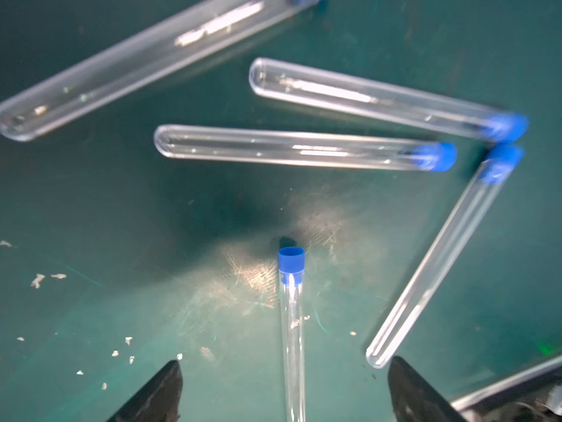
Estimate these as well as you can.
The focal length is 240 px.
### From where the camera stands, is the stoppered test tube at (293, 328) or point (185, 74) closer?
point (185, 74)

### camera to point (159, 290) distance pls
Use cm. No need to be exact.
14

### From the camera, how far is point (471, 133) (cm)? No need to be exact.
15

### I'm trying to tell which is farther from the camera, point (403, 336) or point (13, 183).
point (403, 336)

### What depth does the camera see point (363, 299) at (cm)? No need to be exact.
16

